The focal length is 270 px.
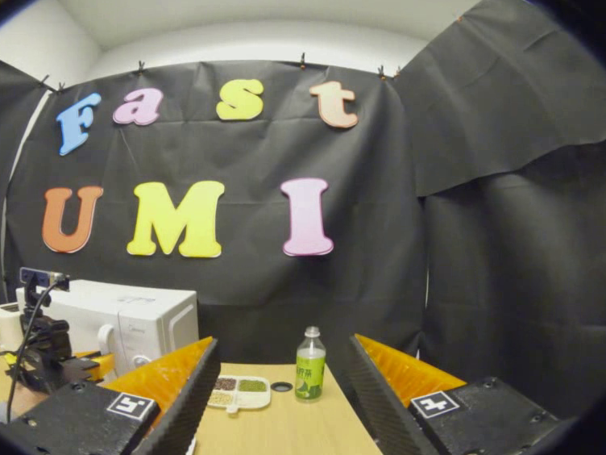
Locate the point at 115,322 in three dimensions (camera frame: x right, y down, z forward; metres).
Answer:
(-0.343, 0.198, 0.350)

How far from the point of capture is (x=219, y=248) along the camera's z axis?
75.1cm

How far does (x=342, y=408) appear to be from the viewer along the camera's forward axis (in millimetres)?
417

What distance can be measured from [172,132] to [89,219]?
0.49 m

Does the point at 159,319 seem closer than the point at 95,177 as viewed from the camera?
Yes

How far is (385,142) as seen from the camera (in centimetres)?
87.8

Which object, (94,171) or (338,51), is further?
(338,51)

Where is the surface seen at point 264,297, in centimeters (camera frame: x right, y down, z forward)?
(-11.0, 23.3, 72.4)

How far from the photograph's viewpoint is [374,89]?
941mm

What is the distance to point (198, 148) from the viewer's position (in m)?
0.81

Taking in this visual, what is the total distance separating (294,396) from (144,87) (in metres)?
1.39

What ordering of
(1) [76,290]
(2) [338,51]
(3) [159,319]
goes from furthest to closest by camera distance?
(2) [338,51] > (1) [76,290] > (3) [159,319]

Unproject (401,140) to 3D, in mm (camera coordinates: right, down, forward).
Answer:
(382, -373, 877)

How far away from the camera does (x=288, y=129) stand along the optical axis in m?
0.85

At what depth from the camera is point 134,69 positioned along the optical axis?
79.1 cm

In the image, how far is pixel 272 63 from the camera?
921 mm

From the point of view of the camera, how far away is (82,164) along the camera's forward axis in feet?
2.35

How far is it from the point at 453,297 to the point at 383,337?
26.9 centimetres

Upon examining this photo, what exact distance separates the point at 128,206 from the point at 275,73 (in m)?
0.85

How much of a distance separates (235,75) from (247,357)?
1.22m

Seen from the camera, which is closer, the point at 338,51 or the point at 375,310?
the point at 375,310

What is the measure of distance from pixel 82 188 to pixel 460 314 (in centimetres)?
139.1

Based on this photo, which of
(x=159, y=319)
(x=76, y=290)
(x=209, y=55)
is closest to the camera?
(x=159, y=319)
